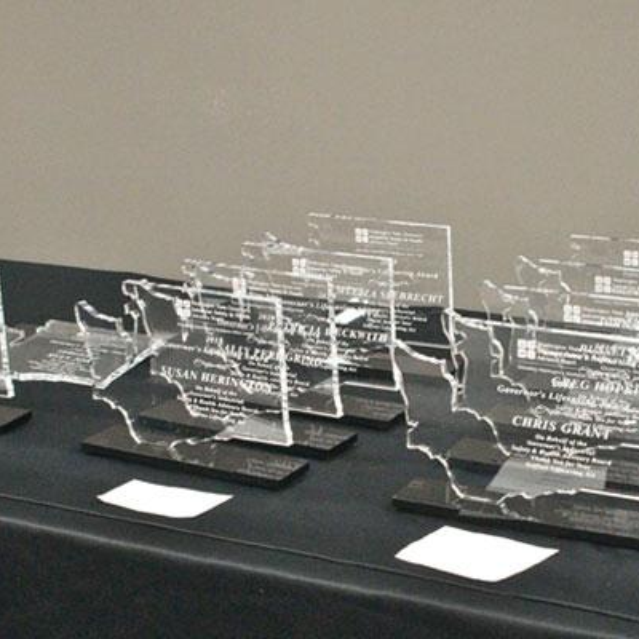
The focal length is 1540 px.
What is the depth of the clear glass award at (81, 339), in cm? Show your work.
Edge pixels: (12, 338), (153, 351)
Actual span ~ 23.3 cm
Span in the image = sqrt((153 - 12)**2 + (351 - 338)**2) = 142 px
Distance = focal length * actual span / span in the image = 1540 * 23.3 / 142 = 252.7 cm
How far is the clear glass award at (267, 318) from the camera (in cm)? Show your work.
Edge pixels: (190, 307), (347, 307)
Actual span ~ 21.8 cm
Span in the image = 347 - 190 = 157 px
Distance = focal length * actual span / span in the image = 1540 * 21.8 / 157 = 213.8 cm
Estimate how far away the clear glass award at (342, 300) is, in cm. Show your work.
Edge pixels: (245, 285), (397, 285)
Actual span ~ 23.2 cm
Span in the image = 397 - 245 = 152 px
Distance = focal length * actual span / span in the image = 1540 * 23.2 / 152 = 235.1 cm
